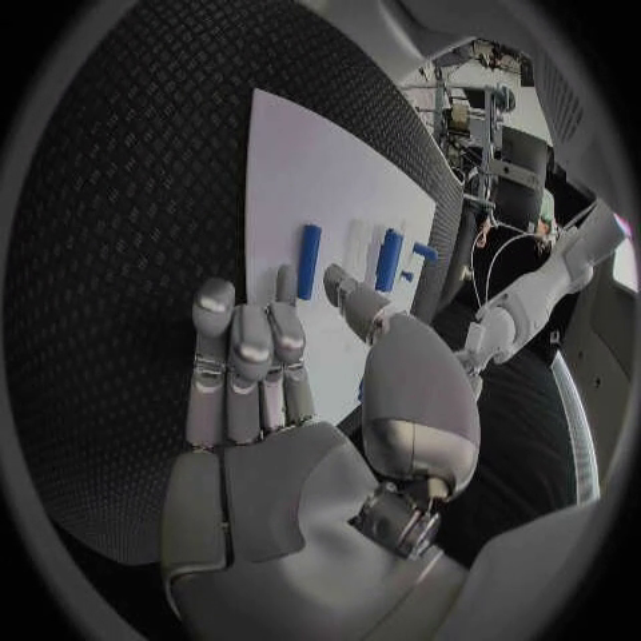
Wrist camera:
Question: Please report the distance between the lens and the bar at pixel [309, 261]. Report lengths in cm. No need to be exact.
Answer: 14 cm

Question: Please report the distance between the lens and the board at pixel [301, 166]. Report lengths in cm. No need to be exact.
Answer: 12 cm

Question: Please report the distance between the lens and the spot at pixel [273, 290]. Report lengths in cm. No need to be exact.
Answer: 14 cm

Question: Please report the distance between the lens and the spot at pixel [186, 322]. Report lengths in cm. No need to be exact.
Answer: 11 cm

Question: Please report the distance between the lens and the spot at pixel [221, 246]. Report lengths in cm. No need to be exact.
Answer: 11 cm

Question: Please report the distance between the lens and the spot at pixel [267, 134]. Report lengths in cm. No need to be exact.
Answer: 9 cm

